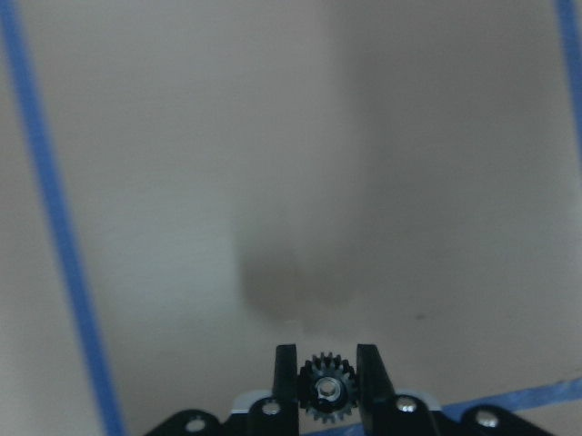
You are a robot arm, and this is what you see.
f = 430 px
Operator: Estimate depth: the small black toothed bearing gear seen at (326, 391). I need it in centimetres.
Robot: Its depth is about 14.7 cm.
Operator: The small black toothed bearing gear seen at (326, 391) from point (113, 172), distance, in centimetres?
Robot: Approximately 14.9 cm.
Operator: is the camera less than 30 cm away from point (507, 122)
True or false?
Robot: true
